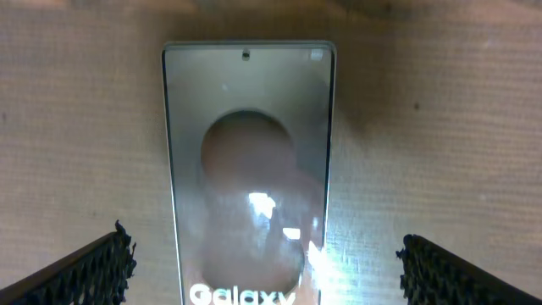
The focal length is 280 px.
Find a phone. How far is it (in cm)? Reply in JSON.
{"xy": [249, 88], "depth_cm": 12.3}
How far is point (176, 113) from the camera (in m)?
0.127
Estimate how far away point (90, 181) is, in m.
0.146
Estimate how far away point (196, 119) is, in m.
0.128
